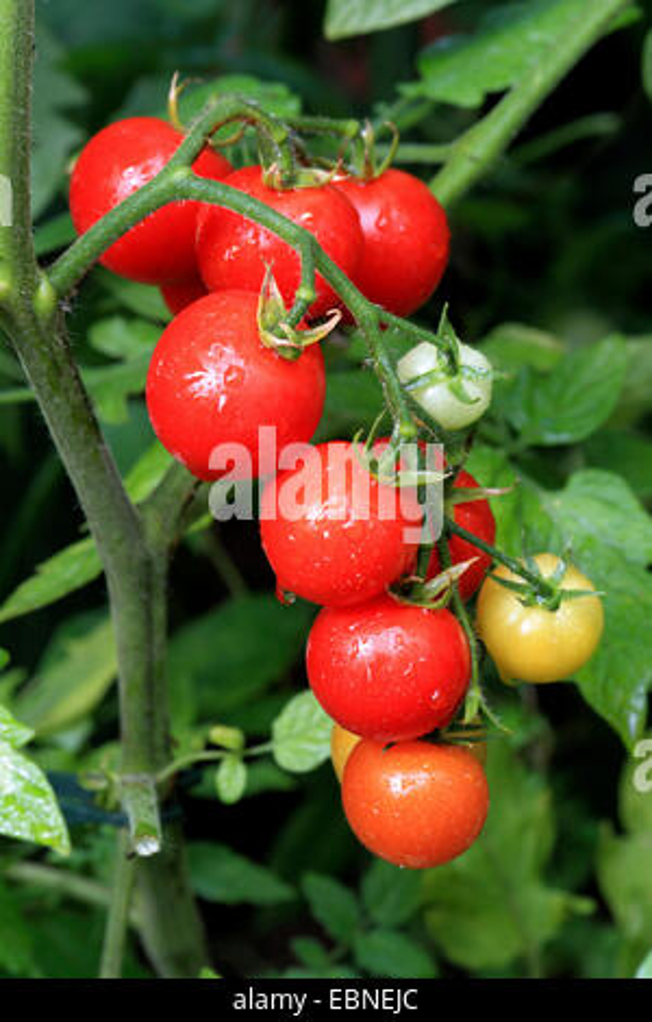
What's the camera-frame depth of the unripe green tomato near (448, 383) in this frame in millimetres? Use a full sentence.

The unripe green tomato near (448, 383) lies at roughly 332mm from the camera.

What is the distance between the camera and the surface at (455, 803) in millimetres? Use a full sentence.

The surface at (455, 803) is at a depth of 338mm.

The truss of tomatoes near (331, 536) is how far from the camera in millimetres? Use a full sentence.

Measured from the camera, the truss of tomatoes near (331, 536) is 318mm away.

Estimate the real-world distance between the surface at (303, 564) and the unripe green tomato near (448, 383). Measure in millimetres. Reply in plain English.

Straight-line distance, the surface at (303, 564) to the unripe green tomato near (448, 383): 46mm.

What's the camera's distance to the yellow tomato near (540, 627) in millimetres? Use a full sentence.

From the lens, the yellow tomato near (540, 627) is about 345mm away.

